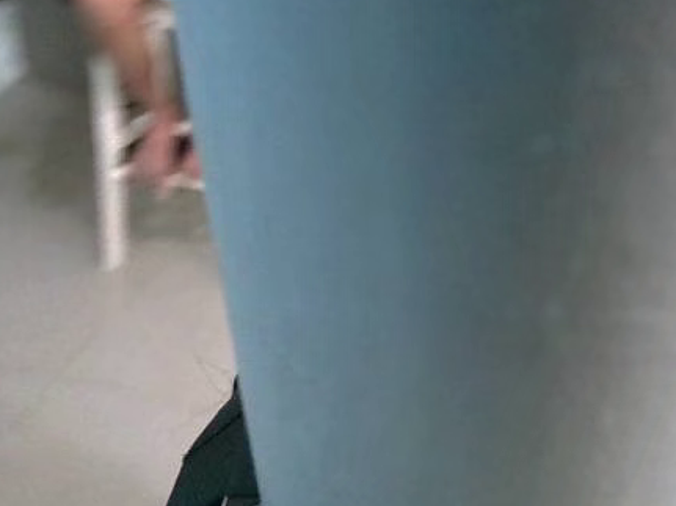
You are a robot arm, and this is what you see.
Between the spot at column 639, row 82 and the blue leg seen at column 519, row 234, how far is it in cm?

1.2 centimeters

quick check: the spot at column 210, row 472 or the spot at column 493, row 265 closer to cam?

the spot at column 493, row 265

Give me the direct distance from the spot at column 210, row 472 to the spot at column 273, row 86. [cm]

4.5 centimeters

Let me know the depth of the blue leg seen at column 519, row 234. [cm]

4.3 centimeters

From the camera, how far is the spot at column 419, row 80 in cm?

4.0 centimeters

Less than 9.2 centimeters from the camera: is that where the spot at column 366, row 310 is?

yes

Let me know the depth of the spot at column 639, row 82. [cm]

3.8 centimeters

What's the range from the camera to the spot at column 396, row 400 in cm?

5.1 centimeters

